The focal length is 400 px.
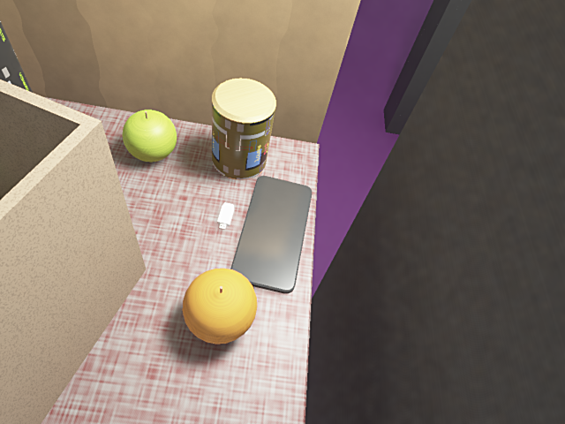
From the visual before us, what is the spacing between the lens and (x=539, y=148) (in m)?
0.28

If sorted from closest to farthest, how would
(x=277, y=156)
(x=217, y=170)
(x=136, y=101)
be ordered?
(x=217, y=170), (x=277, y=156), (x=136, y=101)

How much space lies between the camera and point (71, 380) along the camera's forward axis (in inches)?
14.59

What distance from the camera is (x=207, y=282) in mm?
375

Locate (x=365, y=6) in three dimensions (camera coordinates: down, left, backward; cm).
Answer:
(-116.5, -47.4, -227.2)

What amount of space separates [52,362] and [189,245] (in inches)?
7.14

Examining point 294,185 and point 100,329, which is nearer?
point 100,329

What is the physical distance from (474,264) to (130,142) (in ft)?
1.30

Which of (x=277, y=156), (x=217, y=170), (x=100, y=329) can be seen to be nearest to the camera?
(x=100, y=329)

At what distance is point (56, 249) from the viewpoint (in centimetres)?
27.0

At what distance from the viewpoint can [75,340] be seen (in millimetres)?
349

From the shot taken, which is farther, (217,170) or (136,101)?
(136,101)

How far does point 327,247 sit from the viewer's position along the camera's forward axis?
1.34 m

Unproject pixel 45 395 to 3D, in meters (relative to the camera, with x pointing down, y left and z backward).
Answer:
(0.154, 0.199, -0.336)

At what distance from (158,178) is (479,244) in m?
0.38

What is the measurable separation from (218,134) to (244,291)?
19.6 centimetres

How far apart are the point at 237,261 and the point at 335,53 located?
0.32 metres

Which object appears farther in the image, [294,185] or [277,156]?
[277,156]

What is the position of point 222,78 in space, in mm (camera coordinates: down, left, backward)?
(-203, 92, -607)

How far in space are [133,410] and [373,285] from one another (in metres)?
0.35

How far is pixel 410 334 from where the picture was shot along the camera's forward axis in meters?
0.44

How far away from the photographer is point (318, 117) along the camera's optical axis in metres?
0.65

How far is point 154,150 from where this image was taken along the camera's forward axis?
489mm
